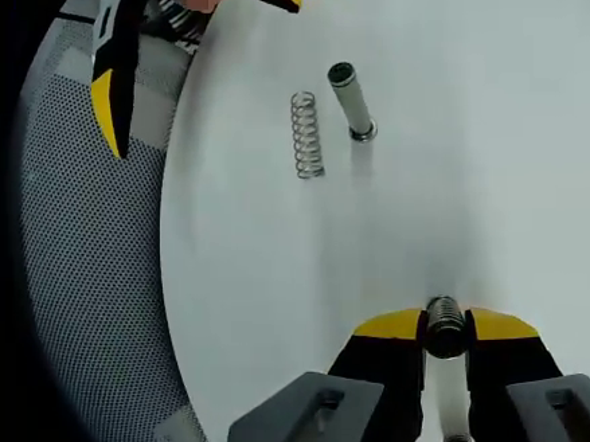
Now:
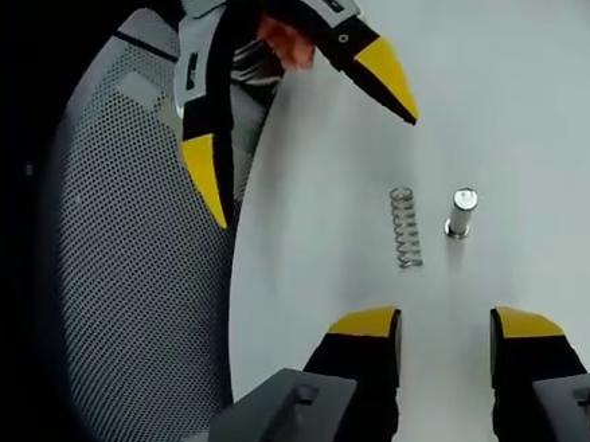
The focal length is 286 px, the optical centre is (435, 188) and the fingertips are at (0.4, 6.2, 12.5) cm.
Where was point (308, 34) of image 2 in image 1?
out of view
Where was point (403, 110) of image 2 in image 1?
[286, 1]
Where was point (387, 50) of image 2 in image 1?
out of view
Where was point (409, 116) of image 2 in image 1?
[292, 5]
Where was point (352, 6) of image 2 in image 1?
out of view
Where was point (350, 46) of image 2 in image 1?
out of view
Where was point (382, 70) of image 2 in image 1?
out of view
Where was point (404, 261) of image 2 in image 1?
[306, 171]
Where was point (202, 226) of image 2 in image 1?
[135, 190]
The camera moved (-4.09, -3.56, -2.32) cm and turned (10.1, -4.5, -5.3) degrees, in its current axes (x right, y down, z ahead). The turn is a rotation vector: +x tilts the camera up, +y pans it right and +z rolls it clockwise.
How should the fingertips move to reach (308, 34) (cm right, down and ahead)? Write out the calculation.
Match in image 1: out of view, so can't triangulate
Depth by eye ≈ 14.0 cm
Right of the camera ≈ -7.6 cm
Down from the camera ≈ -9.2 cm
From the fingertips = (right, down, depth) - fingertips = (-7.6, -9.2, 14.0) - (0.4, 6.2, 12.5) = (-8.0, -15.4, 1.5) cm
If I closed now, would that point be between the fingertips? no
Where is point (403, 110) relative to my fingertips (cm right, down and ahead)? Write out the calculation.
Match in image 1: (286, 1)
Lens distortion: too large to triangulate
Depth by eye ≈ 14.2 cm
Right of the camera = (x - centre x) * depth / focal length = (403 - 435) * 14.2 / 286 = -1.6 cm
Down from the camera = (y - centre y) * depth / focal length = (110 - 188) * 14.2 / 286 = -3.9 cm
From the fingertips = (right, down, depth) - fingertips = (-1.6, -3.9, 14.2) - (0.4, 6.2, 12.5) = (-2.0, -10.1, 1.7) cm
If I closed now, would that point be between the fingertips? no
